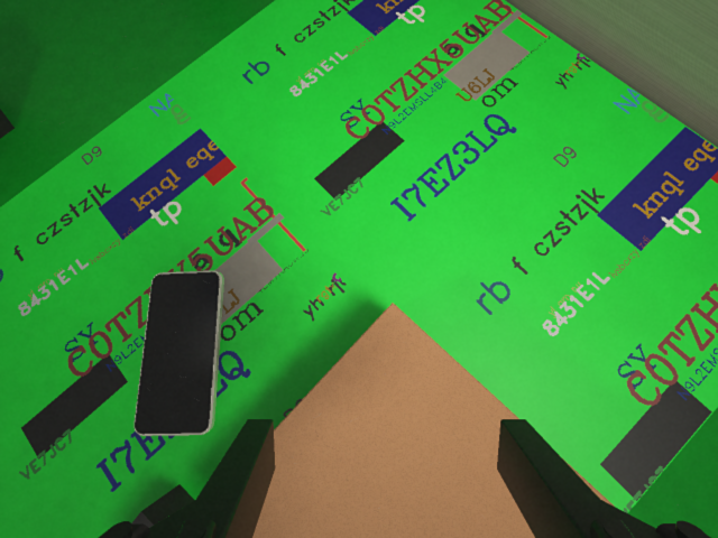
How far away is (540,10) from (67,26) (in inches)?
74.87

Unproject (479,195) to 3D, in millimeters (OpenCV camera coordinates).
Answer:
(132, -81, 351)

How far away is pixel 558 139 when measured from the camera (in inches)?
14.22

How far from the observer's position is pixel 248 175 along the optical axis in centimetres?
37.4

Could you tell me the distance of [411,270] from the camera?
33.7cm

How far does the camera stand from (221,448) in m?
0.308

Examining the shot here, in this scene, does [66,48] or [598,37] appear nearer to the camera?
[598,37]

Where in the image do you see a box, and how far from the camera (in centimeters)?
[393,448], 23.6 centimeters

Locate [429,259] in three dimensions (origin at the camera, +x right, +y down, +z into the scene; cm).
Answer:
(7.4, -1.0, 33.8)

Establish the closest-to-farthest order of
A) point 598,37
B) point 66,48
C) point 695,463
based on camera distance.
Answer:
1. point 598,37
2. point 695,463
3. point 66,48

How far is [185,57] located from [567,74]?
145.9 centimetres

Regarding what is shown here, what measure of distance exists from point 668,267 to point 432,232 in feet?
0.774

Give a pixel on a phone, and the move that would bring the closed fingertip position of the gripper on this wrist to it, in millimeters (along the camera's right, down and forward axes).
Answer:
[181, 354], offset (-188, 28, 216)

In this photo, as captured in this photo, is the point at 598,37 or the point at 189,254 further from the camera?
the point at 598,37

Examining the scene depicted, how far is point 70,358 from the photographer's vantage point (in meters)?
0.337

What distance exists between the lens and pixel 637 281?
321 mm

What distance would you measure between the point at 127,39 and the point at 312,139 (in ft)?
5.068

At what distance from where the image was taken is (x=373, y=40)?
0.407 metres

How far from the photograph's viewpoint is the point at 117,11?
4.506 feet
